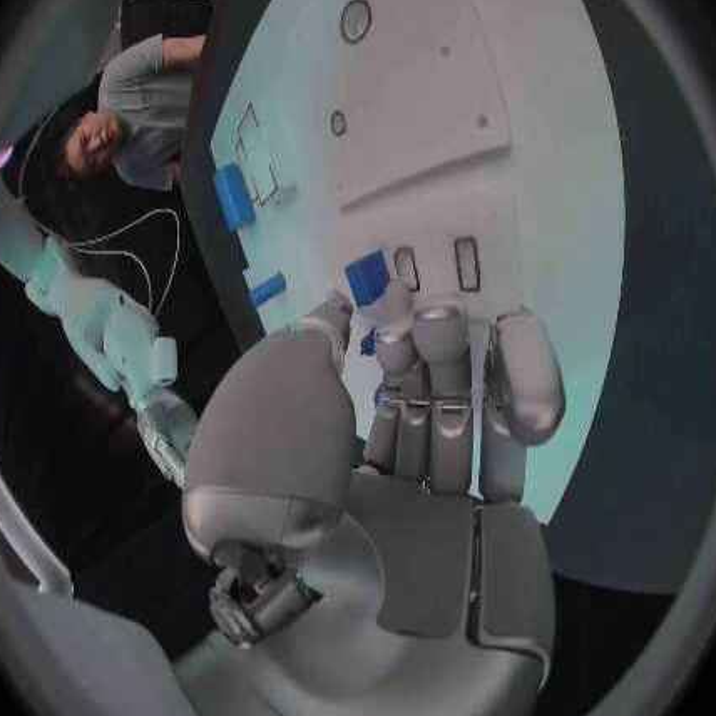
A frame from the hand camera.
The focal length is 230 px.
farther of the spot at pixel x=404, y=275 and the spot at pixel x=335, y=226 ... spot at pixel x=335, y=226
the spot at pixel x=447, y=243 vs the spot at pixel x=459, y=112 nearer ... spot at pixel x=459, y=112
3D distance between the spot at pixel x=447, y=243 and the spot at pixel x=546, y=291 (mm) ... 55
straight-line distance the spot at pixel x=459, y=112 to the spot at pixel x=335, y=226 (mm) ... 107
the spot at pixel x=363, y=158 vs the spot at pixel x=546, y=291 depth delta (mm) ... 24
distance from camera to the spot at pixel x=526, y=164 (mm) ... 68
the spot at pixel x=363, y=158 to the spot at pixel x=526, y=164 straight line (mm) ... 86
